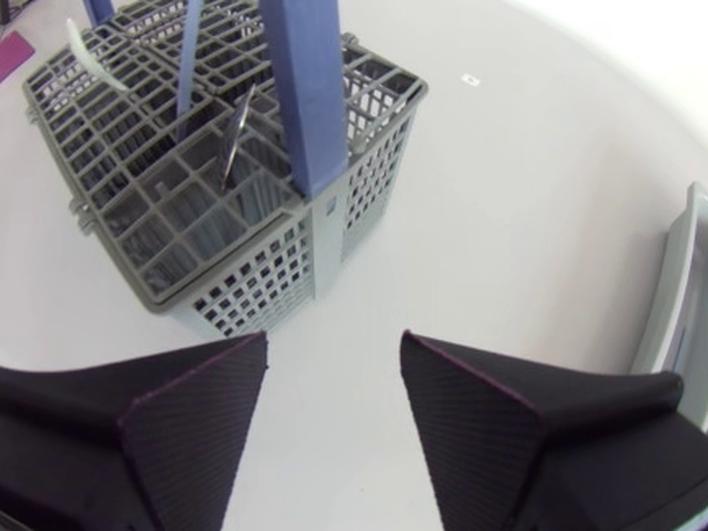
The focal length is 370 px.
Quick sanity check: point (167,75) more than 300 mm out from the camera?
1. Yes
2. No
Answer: 2
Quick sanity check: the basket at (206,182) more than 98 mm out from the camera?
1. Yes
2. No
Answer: 1
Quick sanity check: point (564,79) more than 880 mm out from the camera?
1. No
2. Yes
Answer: 1
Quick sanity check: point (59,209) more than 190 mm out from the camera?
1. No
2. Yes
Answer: 2
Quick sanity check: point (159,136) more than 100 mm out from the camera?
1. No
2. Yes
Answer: 2
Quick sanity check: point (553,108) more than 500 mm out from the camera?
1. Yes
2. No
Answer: 2
